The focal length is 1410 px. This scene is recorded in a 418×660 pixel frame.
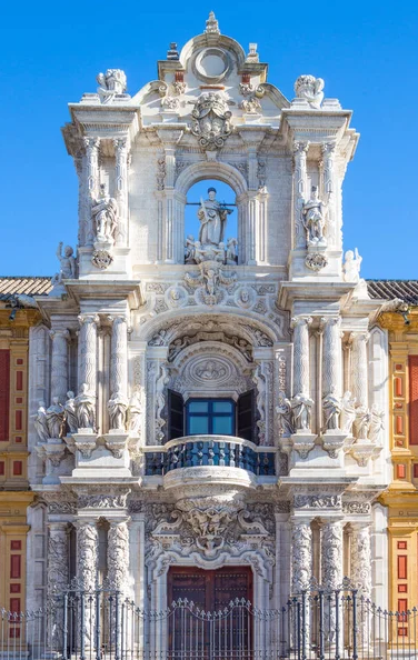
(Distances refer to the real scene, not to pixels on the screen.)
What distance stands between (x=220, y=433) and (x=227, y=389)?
1127 millimetres

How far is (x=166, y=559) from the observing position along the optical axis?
1320 inches

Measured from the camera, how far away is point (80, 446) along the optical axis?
32717 millimetres

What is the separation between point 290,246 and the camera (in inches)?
1382

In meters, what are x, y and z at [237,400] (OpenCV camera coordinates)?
(0.71, 1.77, 35.28)

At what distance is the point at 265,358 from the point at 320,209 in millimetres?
3882

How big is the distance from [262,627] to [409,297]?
31.1 feet

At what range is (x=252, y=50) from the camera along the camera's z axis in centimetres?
3632

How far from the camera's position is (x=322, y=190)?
34846mm

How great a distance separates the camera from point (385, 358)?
117ft

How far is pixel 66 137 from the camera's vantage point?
36.2 metres

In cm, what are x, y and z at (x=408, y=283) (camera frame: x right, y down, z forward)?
(549, -127, 3878)

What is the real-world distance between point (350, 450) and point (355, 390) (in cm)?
157

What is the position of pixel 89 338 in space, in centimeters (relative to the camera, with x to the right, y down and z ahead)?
(-283, 20, 3341)

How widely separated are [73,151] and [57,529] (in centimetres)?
986

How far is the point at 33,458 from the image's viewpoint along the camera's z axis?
3459cm

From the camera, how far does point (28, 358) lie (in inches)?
1390

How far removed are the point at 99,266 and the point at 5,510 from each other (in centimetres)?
635
